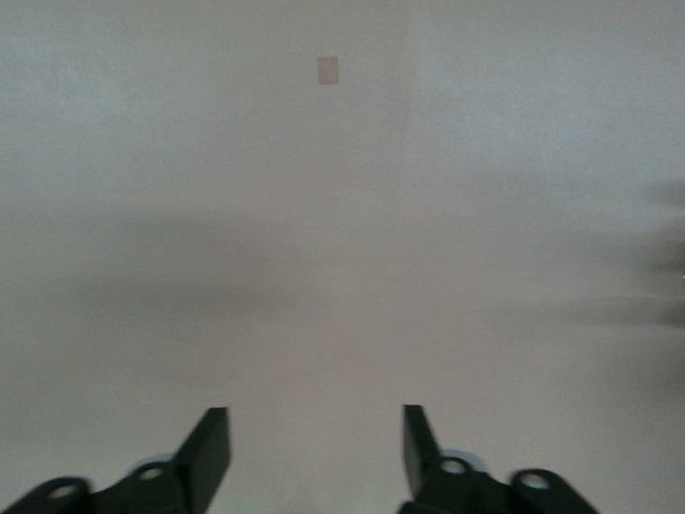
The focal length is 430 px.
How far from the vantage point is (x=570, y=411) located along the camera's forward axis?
1.920 feet

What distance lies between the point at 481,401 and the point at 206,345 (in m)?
0.383

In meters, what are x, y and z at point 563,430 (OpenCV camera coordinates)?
(0.312, 0.245, 0.592)

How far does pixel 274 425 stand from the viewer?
1.954 feet

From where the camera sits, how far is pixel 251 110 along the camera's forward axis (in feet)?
1.651

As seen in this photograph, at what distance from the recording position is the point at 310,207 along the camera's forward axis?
52.7 cm

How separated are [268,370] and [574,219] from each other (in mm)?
440

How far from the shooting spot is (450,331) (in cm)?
56.1

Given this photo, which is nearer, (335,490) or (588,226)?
(588,226)

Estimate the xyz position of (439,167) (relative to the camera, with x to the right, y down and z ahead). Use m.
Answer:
(0.117, -0.107, 0.515)

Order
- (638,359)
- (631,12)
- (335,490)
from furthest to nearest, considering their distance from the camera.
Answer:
1. (335,490)
2. (638,359)
3. (631,12)

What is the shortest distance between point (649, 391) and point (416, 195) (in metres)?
0.424

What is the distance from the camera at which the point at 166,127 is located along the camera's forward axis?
508 millimetres

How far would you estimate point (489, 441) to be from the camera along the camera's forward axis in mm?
597

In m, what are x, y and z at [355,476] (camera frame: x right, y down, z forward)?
(0.019, 0.319, 0.613)

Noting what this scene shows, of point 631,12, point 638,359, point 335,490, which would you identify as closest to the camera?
point 631,12

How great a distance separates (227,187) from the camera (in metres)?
0.523

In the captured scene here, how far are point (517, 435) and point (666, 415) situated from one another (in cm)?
20.7

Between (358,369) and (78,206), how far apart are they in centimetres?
41.5

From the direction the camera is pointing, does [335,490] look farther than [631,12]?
Yes

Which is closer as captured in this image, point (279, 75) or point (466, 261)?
point (279, 75)

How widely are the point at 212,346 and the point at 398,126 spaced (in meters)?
0.370

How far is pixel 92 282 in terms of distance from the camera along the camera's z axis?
21.74 inches
